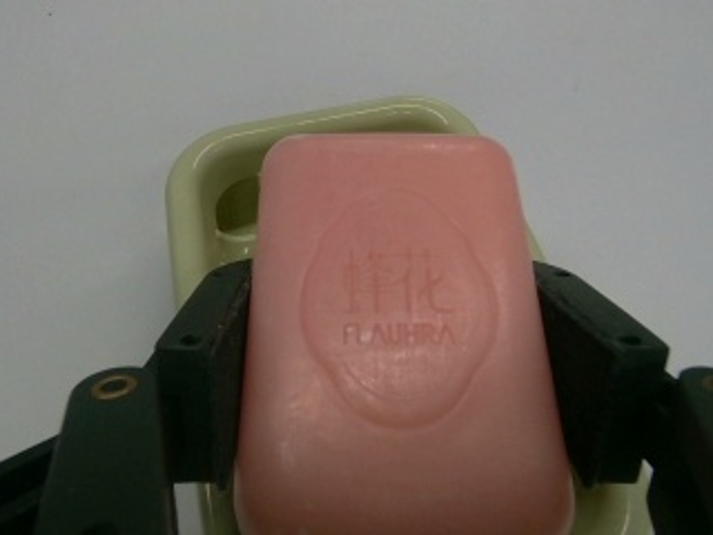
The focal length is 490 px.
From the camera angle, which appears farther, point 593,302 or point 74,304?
point 74,304

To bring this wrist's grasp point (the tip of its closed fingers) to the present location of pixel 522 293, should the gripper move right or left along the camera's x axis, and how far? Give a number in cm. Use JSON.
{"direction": "right", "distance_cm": 2.2}

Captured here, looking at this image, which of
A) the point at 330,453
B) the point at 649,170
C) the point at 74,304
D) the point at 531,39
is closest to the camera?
the point at 330,453

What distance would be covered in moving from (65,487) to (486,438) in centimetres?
5.2

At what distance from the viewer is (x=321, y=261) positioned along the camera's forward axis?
3.00 inches

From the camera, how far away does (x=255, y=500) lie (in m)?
0.067

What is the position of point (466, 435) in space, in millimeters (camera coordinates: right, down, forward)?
(15, 24, 68)

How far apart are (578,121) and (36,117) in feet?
0.641

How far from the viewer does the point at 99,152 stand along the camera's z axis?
16.2 cm

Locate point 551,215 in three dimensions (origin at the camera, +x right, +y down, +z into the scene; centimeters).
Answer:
(6.3, -1.7, 15.9)

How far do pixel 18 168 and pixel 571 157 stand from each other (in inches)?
7.44

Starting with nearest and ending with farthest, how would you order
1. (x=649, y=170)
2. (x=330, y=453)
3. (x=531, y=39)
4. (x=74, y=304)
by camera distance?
(x=330, y=453)
(x=74, y=304)
(x=649, y=170)
(x=531, y=39)

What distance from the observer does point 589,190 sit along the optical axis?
16.4 centimetres

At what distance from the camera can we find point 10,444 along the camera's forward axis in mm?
119

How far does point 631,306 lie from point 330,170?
109 millimetres

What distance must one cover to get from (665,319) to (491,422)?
103 mm

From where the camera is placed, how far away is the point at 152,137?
0.166m

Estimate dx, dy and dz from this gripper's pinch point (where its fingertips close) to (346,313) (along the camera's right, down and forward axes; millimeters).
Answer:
(-6, -1, -41)

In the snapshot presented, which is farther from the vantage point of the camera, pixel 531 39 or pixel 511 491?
pixel 531 39

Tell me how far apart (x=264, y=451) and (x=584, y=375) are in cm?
4.8

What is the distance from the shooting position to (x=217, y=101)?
6.89 inches

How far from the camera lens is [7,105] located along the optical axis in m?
0.170

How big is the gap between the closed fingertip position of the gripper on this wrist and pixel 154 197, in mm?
87

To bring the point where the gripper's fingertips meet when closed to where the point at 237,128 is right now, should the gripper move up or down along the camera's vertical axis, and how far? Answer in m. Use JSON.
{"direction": "up", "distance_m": 0.045}

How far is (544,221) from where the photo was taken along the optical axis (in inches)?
6.20

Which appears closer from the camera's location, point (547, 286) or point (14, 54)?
point (547, 286)

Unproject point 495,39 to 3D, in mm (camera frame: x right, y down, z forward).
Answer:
(56, -92, 196)
